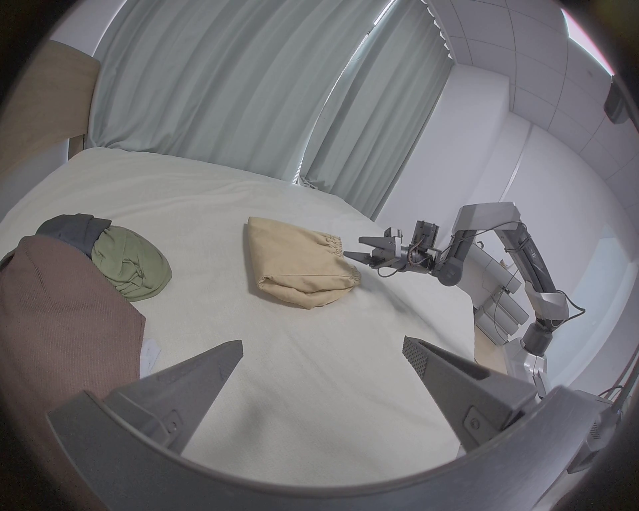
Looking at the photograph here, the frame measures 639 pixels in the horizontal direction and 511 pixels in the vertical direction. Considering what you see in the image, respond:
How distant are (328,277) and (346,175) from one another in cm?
155.2

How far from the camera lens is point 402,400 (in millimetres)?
201

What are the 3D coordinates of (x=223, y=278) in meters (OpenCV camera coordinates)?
(-0.156, 0.037, 0.257)

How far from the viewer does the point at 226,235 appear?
35.0cm

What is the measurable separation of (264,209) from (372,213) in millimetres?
1813

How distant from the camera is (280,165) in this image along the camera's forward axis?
1163 millimetres

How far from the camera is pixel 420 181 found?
179.9cm

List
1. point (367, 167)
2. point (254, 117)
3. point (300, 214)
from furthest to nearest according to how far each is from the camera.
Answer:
point (367, 167)
point (254, 117)
point (300, 214)

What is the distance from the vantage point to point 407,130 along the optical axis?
1.548m

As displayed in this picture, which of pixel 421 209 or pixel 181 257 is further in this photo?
pixel 421 209

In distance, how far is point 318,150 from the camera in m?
1.276

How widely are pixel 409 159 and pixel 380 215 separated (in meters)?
0.810

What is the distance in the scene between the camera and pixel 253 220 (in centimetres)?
40.7

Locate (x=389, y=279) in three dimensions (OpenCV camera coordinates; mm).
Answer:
(226, 75, 527)

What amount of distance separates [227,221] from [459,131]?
2.519 metres

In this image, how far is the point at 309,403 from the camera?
163mm

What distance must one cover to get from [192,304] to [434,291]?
31.48 inches

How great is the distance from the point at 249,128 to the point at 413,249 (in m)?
1.131

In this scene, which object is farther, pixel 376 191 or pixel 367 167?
pixel 376 191

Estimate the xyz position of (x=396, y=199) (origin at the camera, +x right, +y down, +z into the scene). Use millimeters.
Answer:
(982, -721, 2015)

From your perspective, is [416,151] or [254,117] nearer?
[254,117]

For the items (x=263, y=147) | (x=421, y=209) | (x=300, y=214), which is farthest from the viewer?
(x=421, y=209)

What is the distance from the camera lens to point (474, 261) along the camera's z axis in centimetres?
185.6
